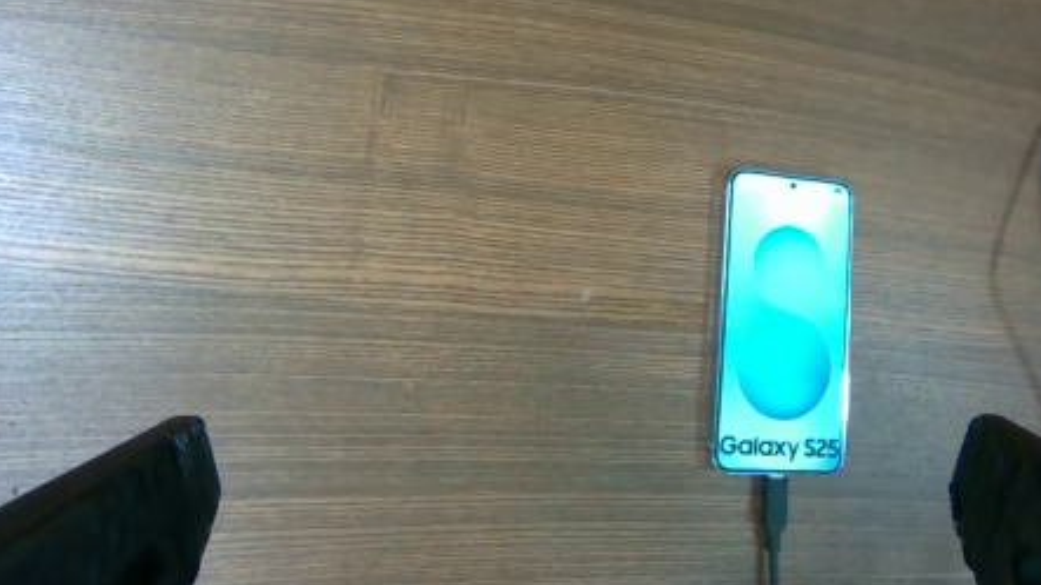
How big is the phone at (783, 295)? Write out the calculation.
True span: about 14.5 cm
Edge pixels: (778, 474), (788, 176)
Apparent span = sqrt((788 - 778)^2 + (474 - 176)^2) = 298 px
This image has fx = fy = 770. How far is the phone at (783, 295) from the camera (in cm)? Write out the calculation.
Depth = focal length * true span / apparent span = 770 * 14.5 / 298 = 37.5 cm
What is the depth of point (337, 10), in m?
0.343
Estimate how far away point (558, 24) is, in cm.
37.1
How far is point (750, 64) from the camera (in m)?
0.398
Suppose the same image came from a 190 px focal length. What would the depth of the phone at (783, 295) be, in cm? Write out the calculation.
Depth = focal length * true span / apparent span = 190 * 14.5 / 298 = 9.2 cm
